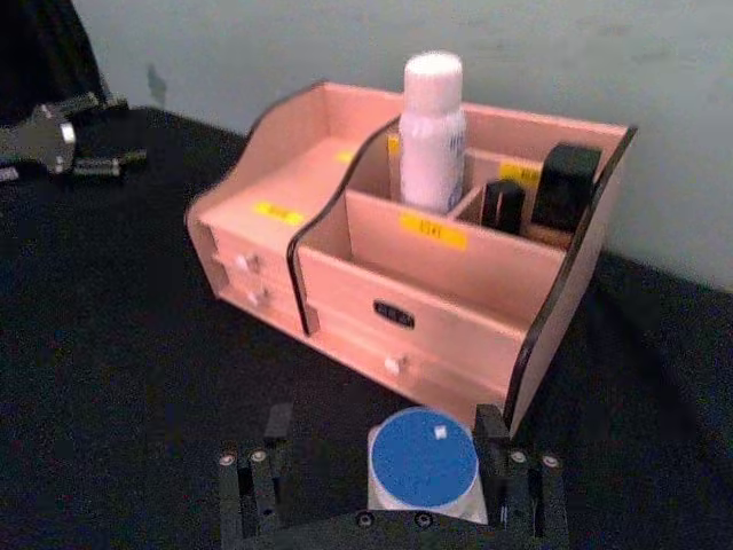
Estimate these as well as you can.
distance the watermelon frost located at 424,462 and the dark square-topped container located at 567,185
Answer in inches.
~6.6 in.

closer one? the watermelon frost located at 424,462 / the dark square-topped container located at 567,185
The watermelon frost.

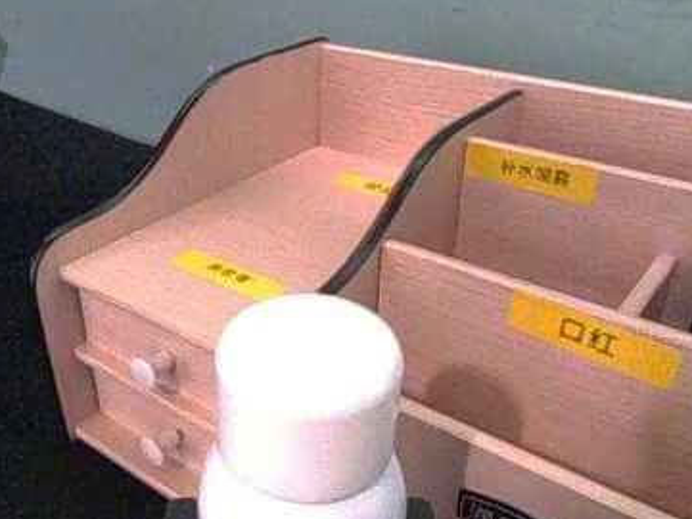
distance pixel 574,202 and pixel 518,301
Answer in inches.
~2.4 in.

closer one? the facial cleanser located at 303,460 / pixel 648,456
The facial cleanser located at 303,460.

